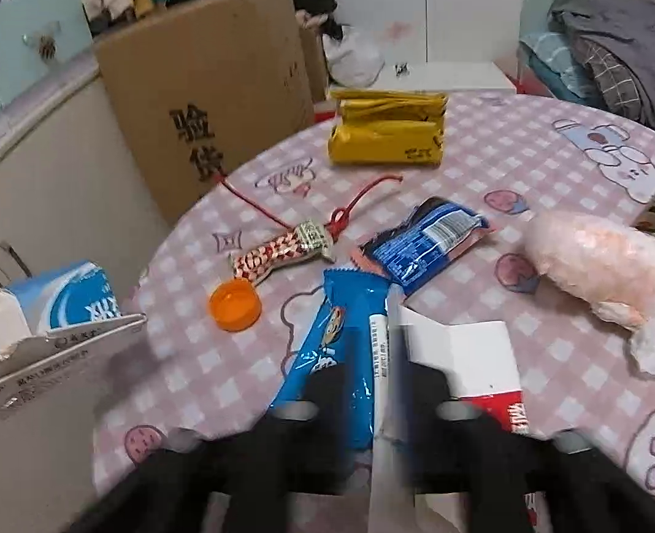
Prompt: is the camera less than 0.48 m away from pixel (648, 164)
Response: Yes

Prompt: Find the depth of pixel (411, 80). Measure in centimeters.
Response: 117.6 cm

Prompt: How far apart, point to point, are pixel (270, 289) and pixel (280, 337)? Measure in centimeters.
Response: 3.6 cm

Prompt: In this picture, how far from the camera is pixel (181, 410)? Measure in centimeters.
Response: 18.4 cm

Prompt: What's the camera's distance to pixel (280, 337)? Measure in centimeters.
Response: 20.6 cm

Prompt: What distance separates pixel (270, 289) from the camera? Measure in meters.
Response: 0.231 m

